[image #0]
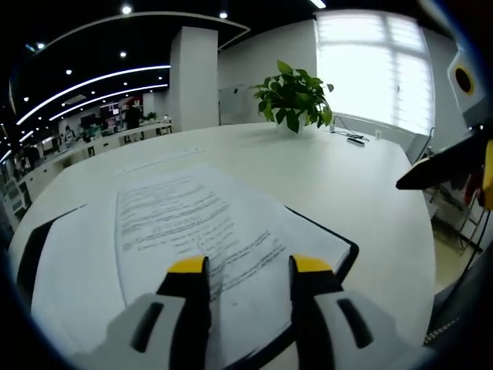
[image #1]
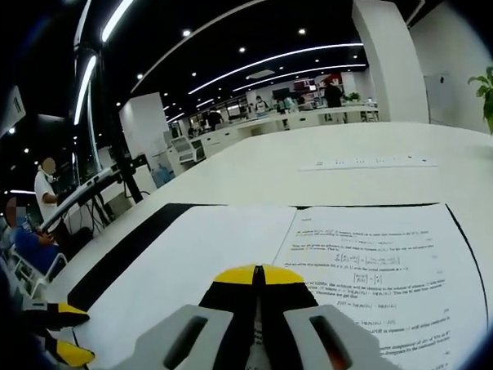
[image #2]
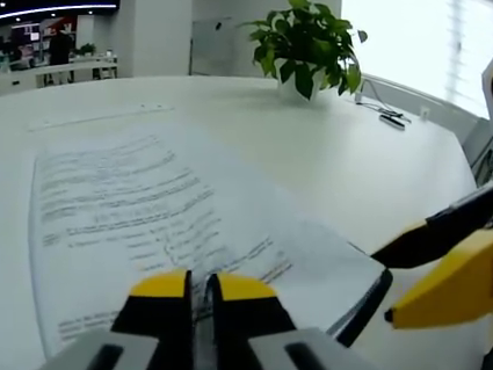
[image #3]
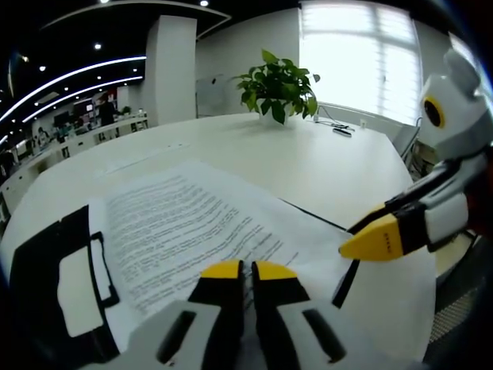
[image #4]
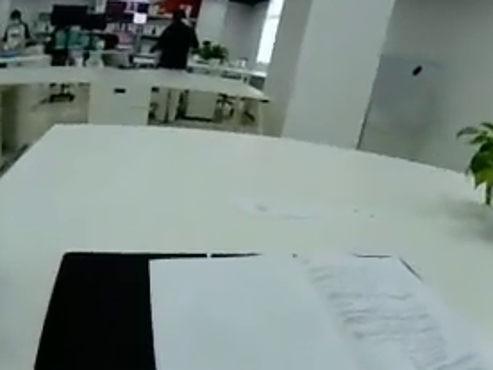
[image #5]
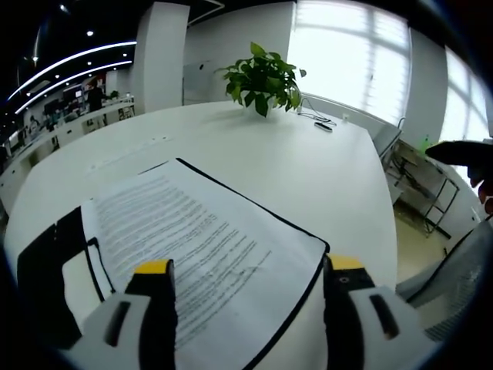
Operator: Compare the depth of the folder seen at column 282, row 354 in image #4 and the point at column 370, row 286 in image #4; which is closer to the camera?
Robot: The nearer one is the folder seen at column 282, row 354 in image #4.
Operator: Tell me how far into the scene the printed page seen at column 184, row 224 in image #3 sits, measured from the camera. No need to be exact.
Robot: It's 0.15 m away.
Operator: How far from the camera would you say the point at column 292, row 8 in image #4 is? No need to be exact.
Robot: Depth: 2.95 m.
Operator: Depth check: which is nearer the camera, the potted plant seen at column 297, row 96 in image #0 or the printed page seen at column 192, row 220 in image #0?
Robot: The closer one is the printed page.
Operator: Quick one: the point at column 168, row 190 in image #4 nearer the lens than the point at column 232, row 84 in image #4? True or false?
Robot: True
